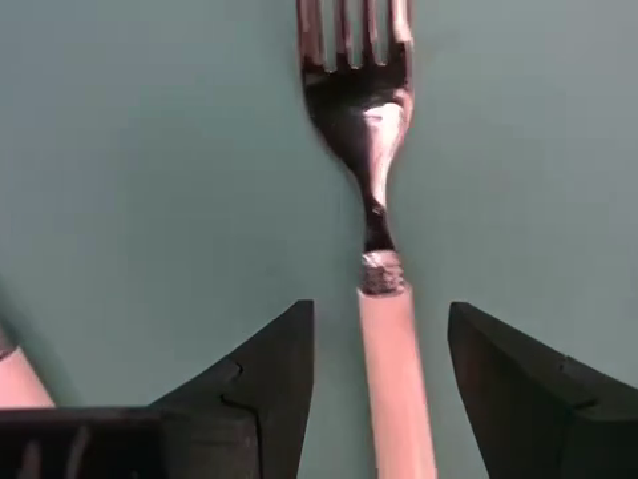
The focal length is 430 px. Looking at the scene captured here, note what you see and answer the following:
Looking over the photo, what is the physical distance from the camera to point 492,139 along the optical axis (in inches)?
3.96

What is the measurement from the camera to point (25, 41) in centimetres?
8.7

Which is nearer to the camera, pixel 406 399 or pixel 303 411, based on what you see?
pixel 303 411

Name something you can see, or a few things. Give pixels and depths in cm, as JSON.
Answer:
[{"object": "white-handled fork", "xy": [383, 268], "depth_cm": 10.6}]

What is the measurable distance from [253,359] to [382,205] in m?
0.049

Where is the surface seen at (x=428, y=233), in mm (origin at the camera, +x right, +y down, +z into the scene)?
(28, -2, 108)

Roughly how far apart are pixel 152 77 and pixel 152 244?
0.037 meters

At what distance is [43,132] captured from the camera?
93mm

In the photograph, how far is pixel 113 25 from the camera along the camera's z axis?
8.7 centimetres

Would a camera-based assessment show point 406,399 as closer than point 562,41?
No

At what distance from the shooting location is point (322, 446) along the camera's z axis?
0.434ft

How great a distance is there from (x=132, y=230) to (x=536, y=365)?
0.089 metres

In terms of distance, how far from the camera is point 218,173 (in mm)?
99

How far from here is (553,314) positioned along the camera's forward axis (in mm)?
121

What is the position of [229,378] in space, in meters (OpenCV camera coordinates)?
(-0.014, 0.021, 0.066)

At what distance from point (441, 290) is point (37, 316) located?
0.102 metres

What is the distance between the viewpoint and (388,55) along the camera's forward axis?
0.300ft
